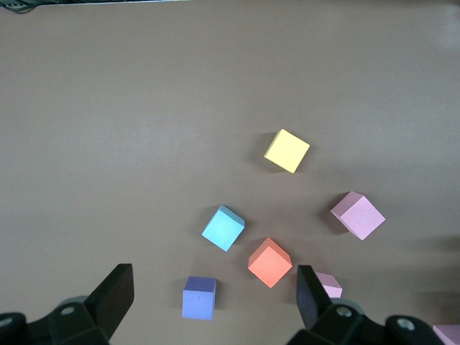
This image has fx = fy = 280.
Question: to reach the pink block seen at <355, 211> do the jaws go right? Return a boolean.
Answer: true

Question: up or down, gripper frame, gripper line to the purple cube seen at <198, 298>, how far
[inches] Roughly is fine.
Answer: down by 9 in

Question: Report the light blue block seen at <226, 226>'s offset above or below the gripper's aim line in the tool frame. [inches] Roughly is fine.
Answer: down by 3 in

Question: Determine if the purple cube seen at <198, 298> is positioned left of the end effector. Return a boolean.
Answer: true

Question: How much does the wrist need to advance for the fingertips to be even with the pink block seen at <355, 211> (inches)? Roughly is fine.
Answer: 14 in

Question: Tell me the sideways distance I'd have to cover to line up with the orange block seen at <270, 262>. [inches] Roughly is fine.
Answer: right by 3 in

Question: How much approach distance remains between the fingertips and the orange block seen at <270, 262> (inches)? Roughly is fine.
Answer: 14 in

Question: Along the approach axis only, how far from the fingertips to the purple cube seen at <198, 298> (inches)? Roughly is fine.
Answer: 15 in

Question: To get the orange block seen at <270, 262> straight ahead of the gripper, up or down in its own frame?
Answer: down

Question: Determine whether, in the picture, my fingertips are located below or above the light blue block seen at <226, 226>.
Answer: below

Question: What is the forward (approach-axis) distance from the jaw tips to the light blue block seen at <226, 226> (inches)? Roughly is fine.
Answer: 14 in

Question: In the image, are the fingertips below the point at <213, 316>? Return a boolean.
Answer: false

